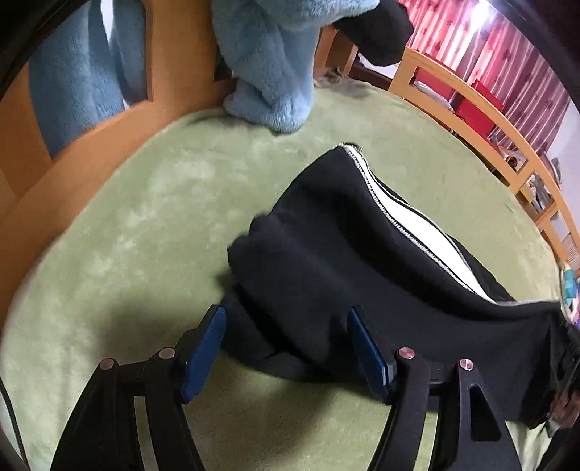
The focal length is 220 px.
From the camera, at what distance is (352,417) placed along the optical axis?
0.368 ft

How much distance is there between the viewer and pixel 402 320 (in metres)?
0.149

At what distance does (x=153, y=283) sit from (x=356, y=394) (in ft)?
0.506

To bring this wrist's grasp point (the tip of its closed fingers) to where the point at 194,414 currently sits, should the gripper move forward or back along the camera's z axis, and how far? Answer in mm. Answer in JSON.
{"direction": "back", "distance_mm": 33}

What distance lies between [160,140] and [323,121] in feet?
0.845

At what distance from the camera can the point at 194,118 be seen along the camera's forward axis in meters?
0.245

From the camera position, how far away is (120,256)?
0.436ft

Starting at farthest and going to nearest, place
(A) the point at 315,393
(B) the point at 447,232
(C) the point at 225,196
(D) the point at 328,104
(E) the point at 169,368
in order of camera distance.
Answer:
(D) the point at 328,104 > (B) the point at 447,232 > (C) the point at 225,196 > (A) the point at 315,393 > (E) the point at 169,368

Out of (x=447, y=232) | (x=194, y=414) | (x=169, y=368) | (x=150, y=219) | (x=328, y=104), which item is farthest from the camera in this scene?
(x=328, y=104)

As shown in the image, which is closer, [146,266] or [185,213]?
[146,266]

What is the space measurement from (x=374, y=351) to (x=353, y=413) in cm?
8.1

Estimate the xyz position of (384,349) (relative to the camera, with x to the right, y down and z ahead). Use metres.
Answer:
(0.038, 0.037, 0.073)

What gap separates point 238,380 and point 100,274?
12.2 cm

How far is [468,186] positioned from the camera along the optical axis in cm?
38.0

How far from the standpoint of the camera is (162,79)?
18.5cm

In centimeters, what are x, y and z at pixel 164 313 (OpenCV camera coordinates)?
(-7.6, 3.9, 12.4)

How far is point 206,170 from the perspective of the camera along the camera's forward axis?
7.77 inches

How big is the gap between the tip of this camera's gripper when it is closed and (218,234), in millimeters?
77

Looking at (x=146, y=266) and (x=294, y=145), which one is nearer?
(x=146, y=266)

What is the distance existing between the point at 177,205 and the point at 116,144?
136 mm

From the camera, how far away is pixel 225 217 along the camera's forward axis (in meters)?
0.174

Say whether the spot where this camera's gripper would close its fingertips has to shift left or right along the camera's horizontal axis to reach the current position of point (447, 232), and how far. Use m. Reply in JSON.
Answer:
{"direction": "right", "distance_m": 0.220}

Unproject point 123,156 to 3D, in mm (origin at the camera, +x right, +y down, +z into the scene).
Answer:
(-188, -111, 193)

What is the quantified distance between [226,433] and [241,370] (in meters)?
0.043

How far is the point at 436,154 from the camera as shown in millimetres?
408

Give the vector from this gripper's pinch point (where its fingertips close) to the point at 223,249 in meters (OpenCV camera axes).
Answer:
(-0.044, -0.036, 0.027)

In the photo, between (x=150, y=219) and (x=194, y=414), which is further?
(x=150, y=219)
